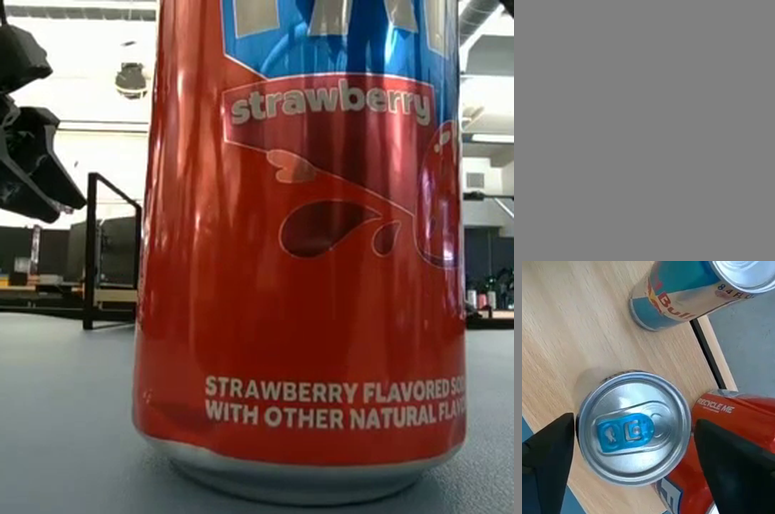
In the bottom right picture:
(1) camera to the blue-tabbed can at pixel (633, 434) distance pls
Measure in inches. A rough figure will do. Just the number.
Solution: 4
